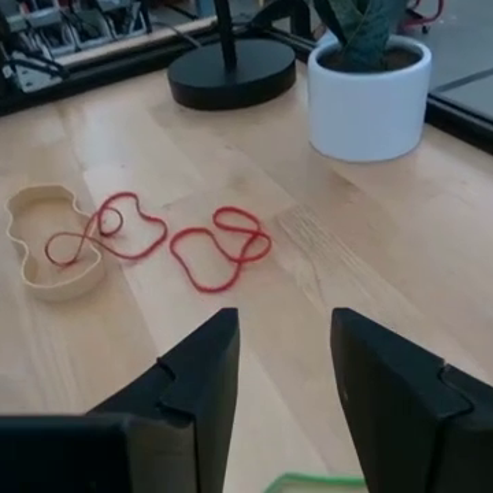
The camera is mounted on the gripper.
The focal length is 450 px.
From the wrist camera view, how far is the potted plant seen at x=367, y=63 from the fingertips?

It measures 31 cm.

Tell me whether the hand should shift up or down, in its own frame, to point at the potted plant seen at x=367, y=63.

You'd move up.

